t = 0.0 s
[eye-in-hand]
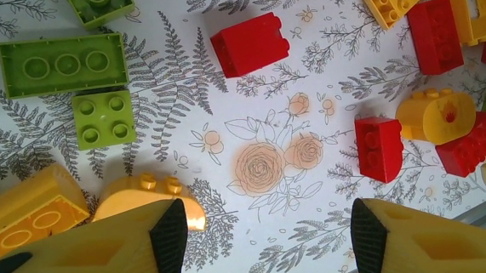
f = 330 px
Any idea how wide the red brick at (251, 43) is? I'd put it at 3.1 centimetres.
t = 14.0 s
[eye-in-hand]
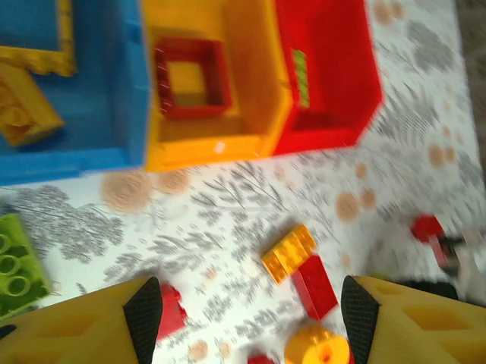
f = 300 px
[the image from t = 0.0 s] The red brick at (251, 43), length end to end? Probably 4.7 centimetres.
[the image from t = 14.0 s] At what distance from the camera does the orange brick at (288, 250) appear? The orange brick at (288, 250) sits about 30.5 centimetres away.
